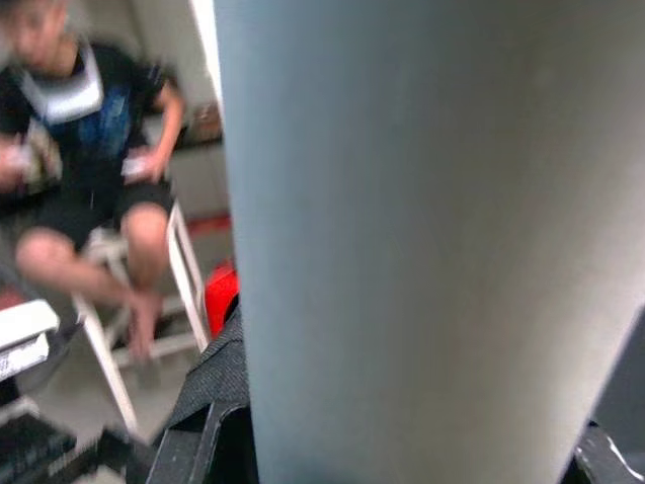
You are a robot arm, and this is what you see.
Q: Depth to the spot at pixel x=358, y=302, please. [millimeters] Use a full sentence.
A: In camera coordinates, the spot at pixel x=358, y=302 has a depth of 45 mm.
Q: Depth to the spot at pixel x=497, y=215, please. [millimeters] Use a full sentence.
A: In camera coordinates, the spot at pixel x=497, y=215 has a depth of 38 mm.
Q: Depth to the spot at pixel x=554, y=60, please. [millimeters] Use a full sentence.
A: In camera coordinates, the spot at pixel x=554, y=60 has a depth of 33 mm.
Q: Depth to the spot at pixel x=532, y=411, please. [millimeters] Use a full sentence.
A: In camera coordinates, the spot at pixel x=532, y=411 has a depth of 51 mm.
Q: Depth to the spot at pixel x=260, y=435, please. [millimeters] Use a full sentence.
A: In camera coordinates, the spot at pixel x=260, y=435 has a depth of 61 mm.
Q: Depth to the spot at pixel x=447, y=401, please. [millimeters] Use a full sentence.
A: In camera coordinates, the spot at pixel x=447, y=401 has a depth of 48 mm.
